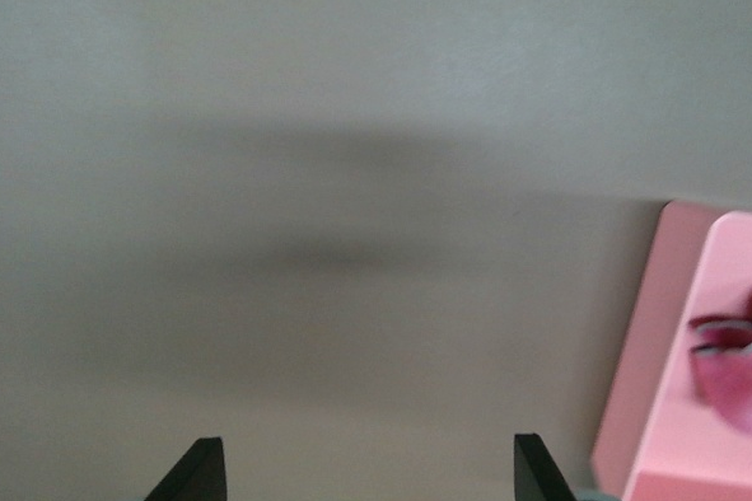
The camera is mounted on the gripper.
Q1. distance left right from fingers to the magenta-pink cloth seen at (750, 366)? Roughly is fine. Use a full sentence.
A1. The left-right offset of the magenta-pink cloth seen at (750, 366) with respect to the end effector is 31 cm right.

Q2. How deep is the magenta-pink cloth seen at (750, 366) relative to the fingertips, in the gripper's pointing direction? Roughly is fine. Use a full sentence.
A2. The axial distance from the jaws to the magenta-pink cloth seen at (750, 366) is 25 cm.

